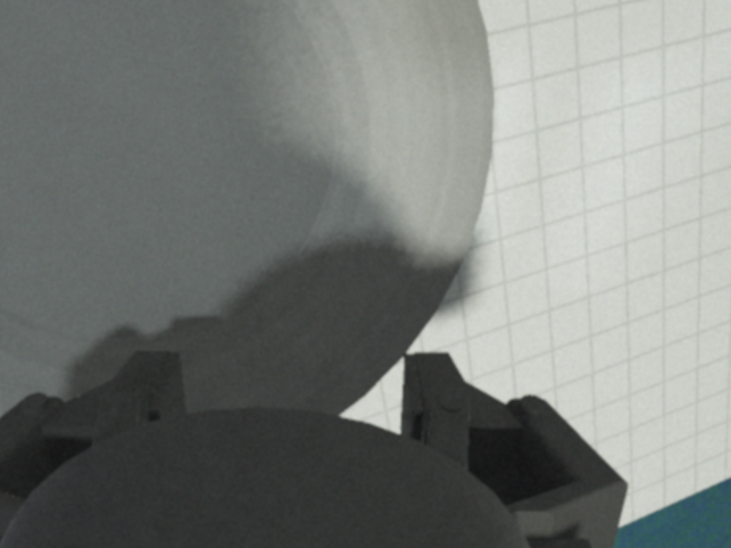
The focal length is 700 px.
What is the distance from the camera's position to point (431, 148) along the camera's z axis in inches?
6.56

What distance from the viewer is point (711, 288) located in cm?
23.7

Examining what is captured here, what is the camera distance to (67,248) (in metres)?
0.154

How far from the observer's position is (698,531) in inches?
74.28

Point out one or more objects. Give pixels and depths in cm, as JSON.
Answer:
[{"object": "plate", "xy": [146, 131], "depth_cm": 15.1}]

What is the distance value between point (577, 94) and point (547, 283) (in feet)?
0.184

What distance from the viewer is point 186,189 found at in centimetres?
15.9

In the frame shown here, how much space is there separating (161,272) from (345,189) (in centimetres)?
4.8

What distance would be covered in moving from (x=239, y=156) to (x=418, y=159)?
0.043 meters

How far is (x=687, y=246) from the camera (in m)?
0.226

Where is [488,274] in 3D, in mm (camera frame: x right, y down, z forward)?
(35, 0, 203)

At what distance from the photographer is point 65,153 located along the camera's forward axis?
0.147 metres

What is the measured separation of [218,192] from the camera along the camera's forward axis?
0.162 m

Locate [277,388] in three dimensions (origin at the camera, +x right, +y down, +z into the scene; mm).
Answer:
(-22, 28, 176)
